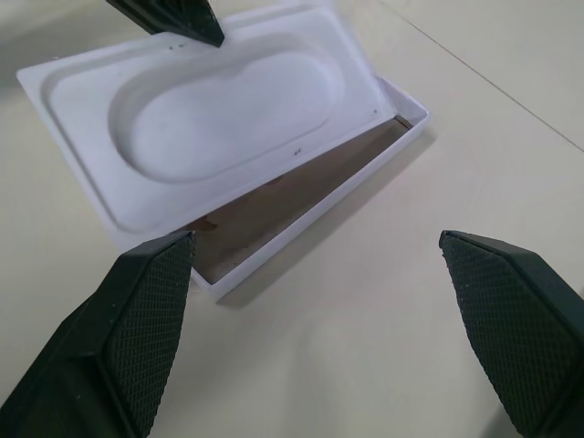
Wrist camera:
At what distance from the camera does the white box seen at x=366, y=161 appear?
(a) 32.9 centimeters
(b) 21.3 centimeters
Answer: (b)
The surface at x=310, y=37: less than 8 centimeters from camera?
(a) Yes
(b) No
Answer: (b)
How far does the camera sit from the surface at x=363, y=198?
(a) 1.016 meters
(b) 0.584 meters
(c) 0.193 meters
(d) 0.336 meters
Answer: (c)
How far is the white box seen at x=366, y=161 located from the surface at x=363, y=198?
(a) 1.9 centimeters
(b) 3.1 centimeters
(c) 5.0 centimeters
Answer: (b)
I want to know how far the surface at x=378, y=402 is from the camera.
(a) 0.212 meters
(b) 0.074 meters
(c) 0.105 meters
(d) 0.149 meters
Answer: (d)
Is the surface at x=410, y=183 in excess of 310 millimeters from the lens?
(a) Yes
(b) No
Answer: (b)
